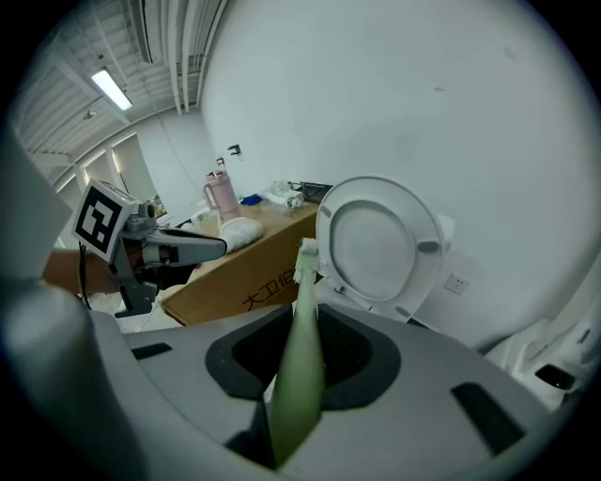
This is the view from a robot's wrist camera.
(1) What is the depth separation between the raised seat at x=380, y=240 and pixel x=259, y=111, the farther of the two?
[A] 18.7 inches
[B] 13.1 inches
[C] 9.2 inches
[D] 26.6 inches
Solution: A
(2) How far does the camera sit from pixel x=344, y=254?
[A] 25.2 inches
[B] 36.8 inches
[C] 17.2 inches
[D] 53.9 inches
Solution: C
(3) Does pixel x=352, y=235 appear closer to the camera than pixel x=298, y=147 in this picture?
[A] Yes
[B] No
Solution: A
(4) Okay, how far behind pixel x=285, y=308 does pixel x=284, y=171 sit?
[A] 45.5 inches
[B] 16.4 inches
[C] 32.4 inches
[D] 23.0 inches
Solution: C
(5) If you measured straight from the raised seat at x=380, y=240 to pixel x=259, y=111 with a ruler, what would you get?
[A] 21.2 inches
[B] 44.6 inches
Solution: B
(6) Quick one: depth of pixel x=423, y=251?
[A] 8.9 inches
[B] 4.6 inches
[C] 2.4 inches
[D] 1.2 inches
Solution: A
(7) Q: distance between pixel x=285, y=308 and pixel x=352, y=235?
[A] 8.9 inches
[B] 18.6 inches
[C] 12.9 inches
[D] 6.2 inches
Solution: C
